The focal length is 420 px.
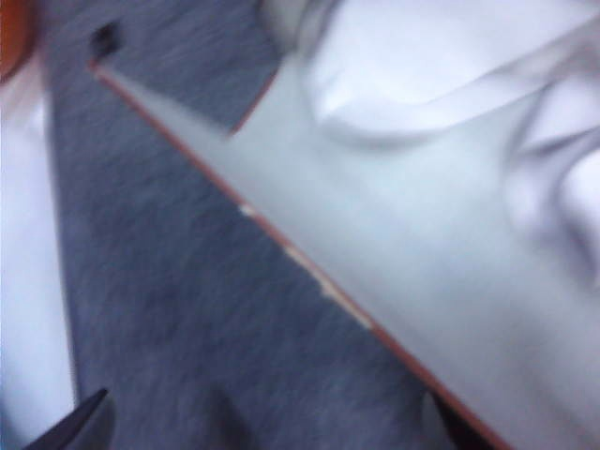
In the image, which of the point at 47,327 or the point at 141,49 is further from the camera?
the point at 47,327

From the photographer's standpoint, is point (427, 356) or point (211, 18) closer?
point (427, 356)

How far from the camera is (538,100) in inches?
4.31

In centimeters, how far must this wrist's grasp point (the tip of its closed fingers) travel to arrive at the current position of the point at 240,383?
4.1

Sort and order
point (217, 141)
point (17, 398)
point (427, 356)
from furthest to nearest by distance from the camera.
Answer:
point (17, 398) > point (217, 141) > point (427, 356)

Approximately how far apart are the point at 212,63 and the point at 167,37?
21mm

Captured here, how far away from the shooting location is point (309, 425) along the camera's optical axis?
12.5 centimetres

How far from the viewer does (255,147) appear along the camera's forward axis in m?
0.139

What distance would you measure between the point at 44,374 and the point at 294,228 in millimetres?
129

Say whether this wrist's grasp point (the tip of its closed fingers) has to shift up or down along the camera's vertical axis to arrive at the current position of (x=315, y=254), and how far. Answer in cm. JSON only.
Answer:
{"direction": "up", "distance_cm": 2.9}

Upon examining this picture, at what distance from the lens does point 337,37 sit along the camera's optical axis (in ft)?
0.405

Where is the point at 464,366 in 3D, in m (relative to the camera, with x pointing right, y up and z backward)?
(0.043, -0.038, -0.116)

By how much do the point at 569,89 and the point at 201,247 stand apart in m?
0.114

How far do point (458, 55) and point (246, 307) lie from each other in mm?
95

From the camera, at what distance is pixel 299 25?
0.431 ft

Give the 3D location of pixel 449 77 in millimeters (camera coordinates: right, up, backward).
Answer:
(38, 40, -115)

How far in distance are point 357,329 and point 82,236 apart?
0.335ft

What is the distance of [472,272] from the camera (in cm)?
11.8

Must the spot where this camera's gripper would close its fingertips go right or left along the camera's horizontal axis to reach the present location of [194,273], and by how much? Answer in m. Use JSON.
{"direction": "left", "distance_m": 0.028}

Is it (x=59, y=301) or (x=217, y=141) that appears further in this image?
(x=59, y=301)

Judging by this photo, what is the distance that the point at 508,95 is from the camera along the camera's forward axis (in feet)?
0.369

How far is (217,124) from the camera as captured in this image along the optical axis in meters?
0.144

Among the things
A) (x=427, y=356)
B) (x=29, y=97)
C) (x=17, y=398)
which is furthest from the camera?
(x=29, y=97)

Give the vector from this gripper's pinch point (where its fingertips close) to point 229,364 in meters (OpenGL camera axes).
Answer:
(-0.015, -0.005, -0.039)

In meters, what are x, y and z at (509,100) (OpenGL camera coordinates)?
(0.053, 0.033, -0.113)

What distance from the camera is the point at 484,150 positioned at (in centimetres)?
11.8

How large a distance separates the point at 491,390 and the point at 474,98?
7.8 cm
